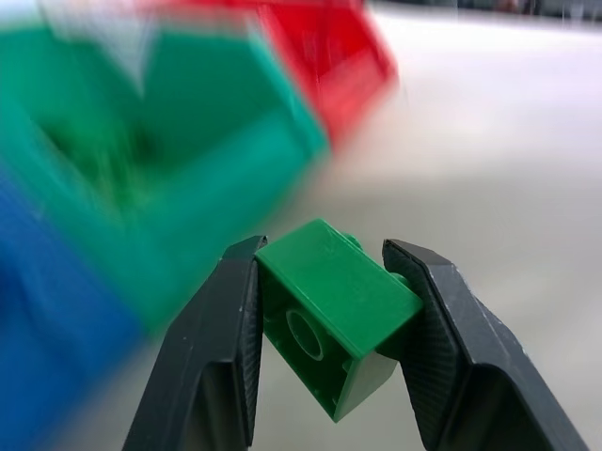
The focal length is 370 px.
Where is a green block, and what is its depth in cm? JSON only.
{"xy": [333, 304], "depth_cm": 7.4}
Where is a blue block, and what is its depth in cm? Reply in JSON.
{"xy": [68, 331], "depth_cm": 9.3}
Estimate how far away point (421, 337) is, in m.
0.074
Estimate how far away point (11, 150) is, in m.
0.103
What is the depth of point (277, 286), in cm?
8.1
